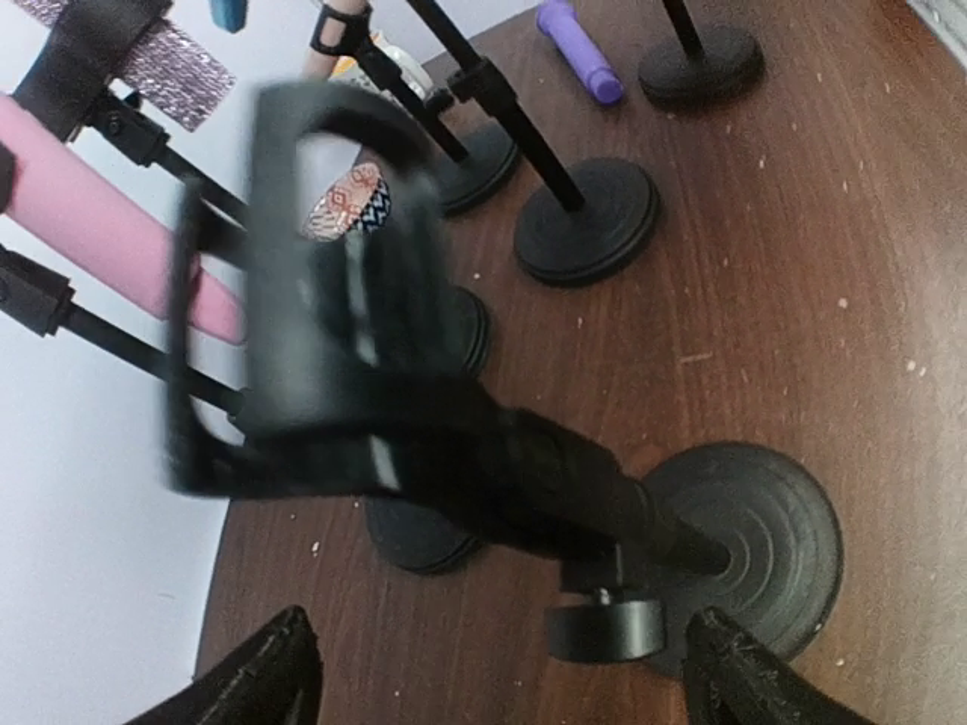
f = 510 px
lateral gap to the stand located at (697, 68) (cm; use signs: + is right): +16
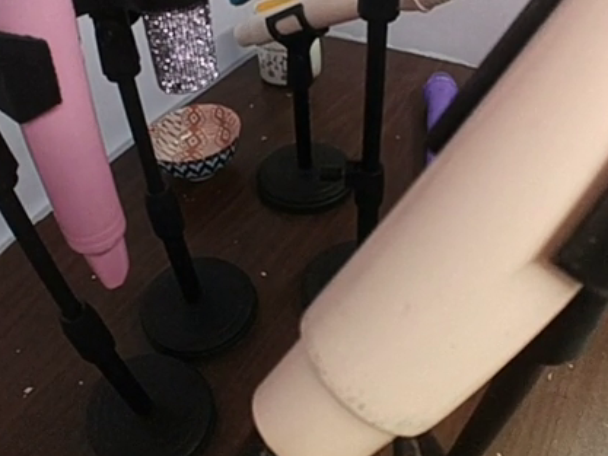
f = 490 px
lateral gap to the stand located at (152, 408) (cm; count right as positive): -14
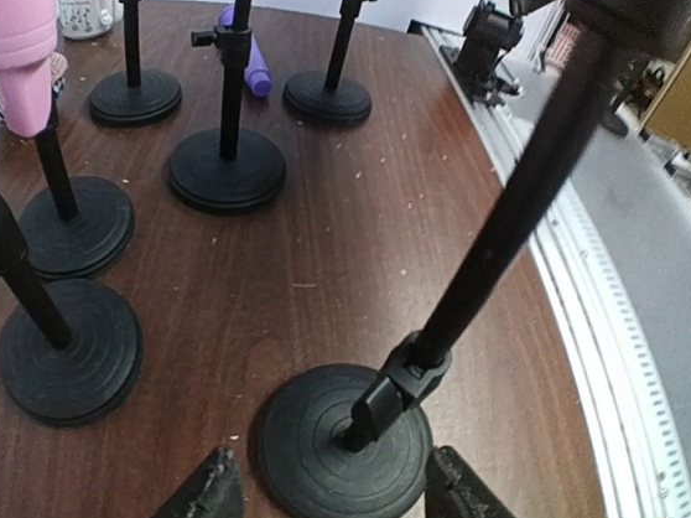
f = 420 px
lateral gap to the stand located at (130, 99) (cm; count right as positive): -22
